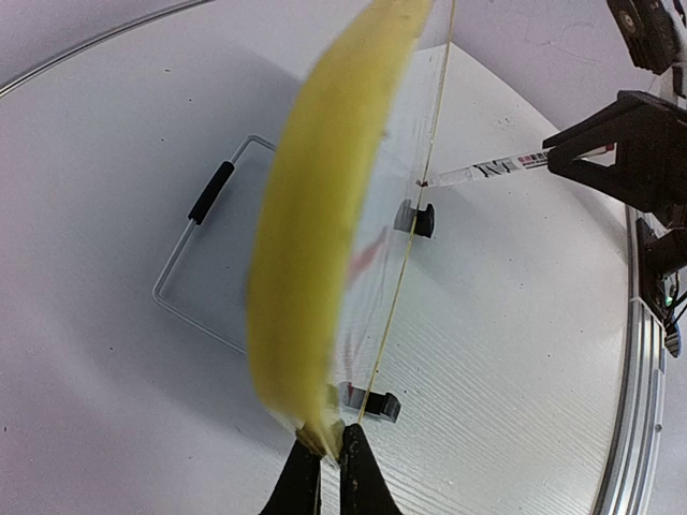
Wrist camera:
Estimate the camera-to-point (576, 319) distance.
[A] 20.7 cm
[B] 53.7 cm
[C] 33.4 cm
C
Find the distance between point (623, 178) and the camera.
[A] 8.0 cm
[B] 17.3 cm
B
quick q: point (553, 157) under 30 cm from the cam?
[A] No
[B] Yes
B
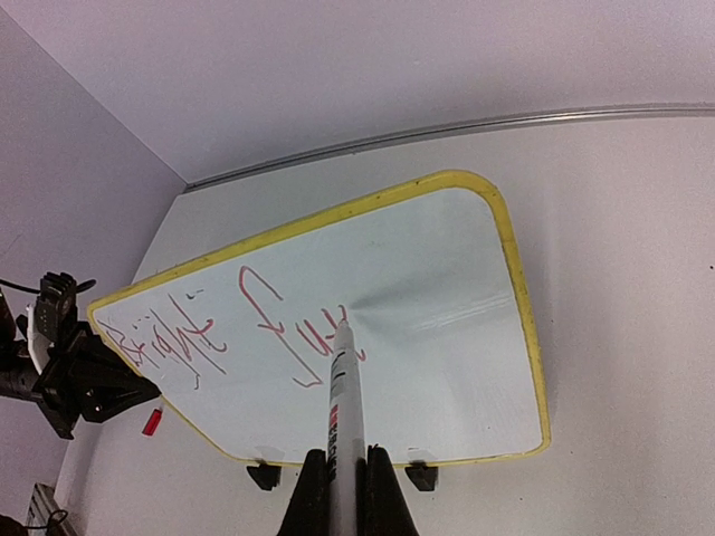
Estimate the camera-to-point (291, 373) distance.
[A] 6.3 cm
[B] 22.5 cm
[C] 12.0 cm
B
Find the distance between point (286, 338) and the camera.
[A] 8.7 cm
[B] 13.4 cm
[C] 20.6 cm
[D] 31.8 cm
C
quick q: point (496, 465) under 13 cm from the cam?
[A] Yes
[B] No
B
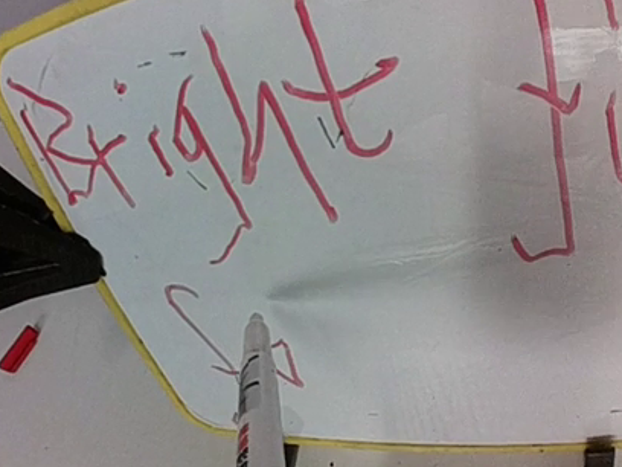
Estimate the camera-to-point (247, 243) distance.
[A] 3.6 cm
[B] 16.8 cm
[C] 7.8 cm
B
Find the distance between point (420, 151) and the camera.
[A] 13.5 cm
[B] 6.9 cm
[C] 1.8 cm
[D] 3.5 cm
A
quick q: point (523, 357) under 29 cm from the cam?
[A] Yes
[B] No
A
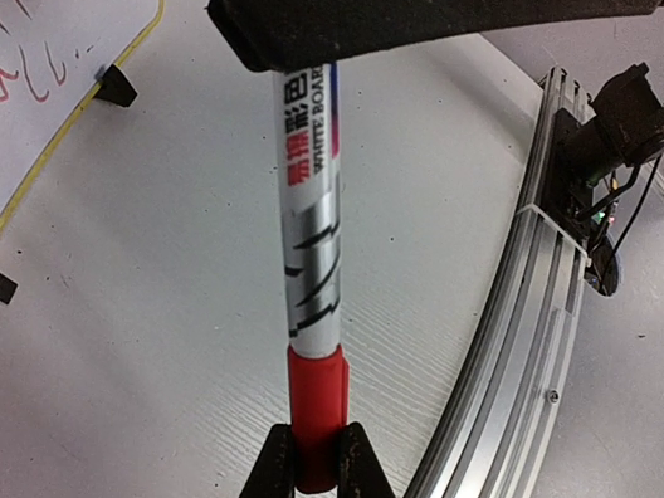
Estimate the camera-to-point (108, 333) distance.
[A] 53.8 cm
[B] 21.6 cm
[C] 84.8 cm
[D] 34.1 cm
B
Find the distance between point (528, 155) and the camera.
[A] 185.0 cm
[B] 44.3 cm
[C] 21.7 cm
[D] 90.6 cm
B
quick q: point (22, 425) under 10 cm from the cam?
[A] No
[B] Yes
A
